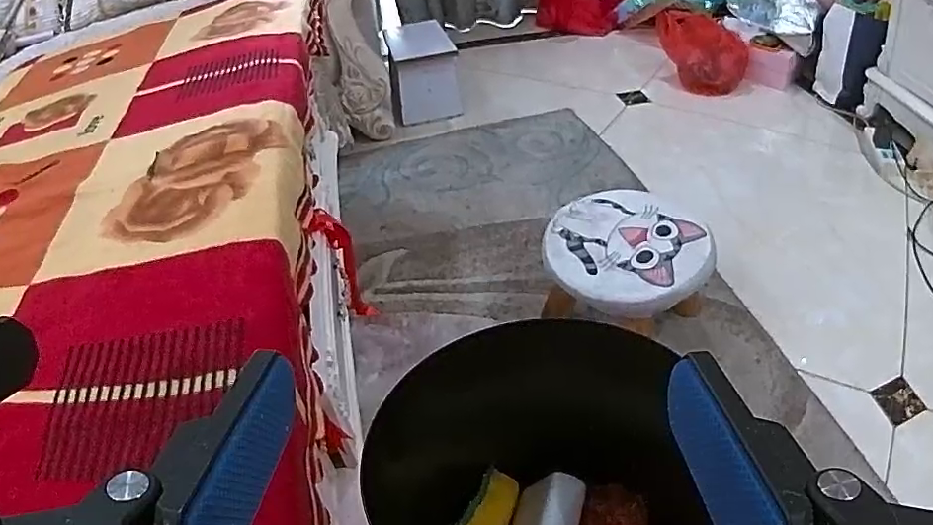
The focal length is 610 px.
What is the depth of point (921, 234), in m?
1.07
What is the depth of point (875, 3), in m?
1.40
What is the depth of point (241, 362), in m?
0.34
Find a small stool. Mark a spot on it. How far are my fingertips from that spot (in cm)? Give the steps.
Where the fingertips would meet: pixel (477, 372), depth: about 12.9 cm
Small stool: pixel (624, 257), depth: about 87.2 cm
Ahead = object depth - fingertip depth = 87.2 - 12.9 = 74.3 cm
Right of the fingertips: about 22.1 cm
Down from the fingertips: about 4.2 cm
Straight-line distance = sqrt(ahead^2 + right^2 + down^2) = sqrt(74.3^2 + 22.1^2 + 4.2^2) = 77.6 cm
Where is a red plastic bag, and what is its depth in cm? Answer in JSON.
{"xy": [712, 55], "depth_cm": 165.9}
